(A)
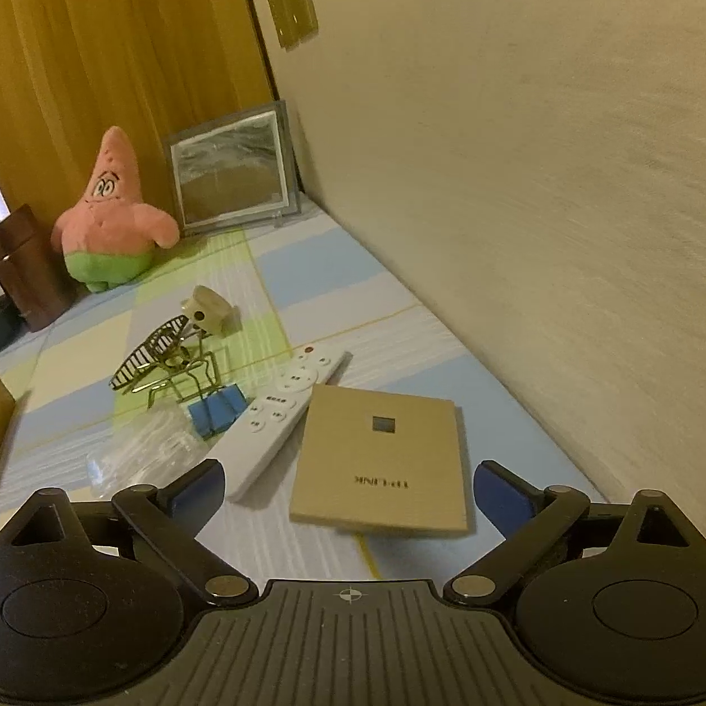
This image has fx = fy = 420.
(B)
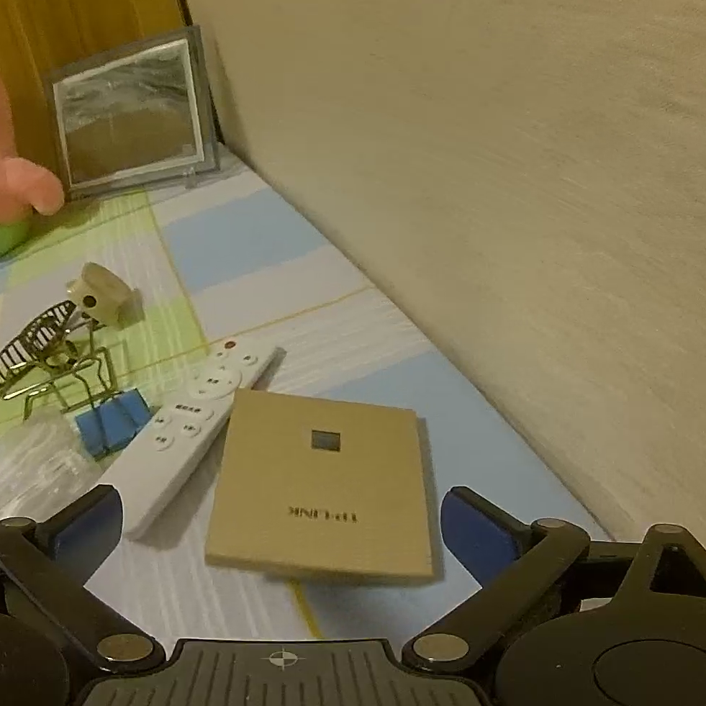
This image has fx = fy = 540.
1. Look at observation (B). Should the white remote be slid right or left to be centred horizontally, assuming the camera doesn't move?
Right
